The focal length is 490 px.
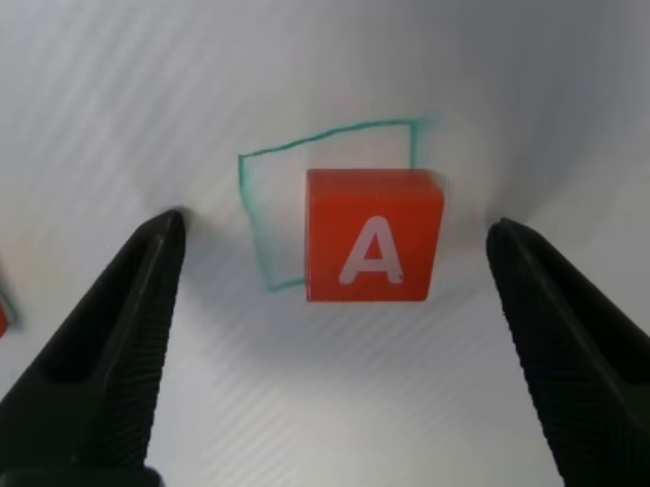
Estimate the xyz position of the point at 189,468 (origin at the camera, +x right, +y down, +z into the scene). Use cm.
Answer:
(-4.7, 7.8, 16.6)

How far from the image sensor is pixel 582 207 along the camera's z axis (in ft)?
0.427

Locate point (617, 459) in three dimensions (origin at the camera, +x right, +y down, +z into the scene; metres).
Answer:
(0.044, 0.032, 0.075)

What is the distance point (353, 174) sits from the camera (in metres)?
0.117

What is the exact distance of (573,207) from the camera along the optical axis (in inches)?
5.11

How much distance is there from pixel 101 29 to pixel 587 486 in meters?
0.125

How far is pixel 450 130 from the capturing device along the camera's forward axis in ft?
0.384

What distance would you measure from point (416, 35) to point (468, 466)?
0.147 m

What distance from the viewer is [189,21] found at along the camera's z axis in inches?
3.94

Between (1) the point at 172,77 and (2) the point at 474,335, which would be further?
(2) the point at 474,335

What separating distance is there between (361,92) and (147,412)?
0.080m

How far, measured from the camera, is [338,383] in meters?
0.152

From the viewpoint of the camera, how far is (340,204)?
0.108 meters

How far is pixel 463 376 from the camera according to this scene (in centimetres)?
15.5

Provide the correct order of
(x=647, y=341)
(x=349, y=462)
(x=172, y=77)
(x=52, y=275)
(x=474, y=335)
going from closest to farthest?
(x=647, y=341), (x=172, y=77), (x=52, y=275), (x=474, y=335), (x=349, y=462)

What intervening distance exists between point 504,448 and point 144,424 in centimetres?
13.6

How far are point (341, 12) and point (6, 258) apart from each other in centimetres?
10.3

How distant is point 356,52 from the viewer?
0.349 ft

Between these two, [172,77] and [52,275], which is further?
[52,275]

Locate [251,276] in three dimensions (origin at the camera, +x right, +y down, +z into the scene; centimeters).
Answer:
(-2.0, 0.9, 13.1)

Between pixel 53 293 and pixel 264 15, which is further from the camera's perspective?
pixel 53 293

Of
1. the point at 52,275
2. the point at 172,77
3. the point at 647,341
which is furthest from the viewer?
the point at 52,275
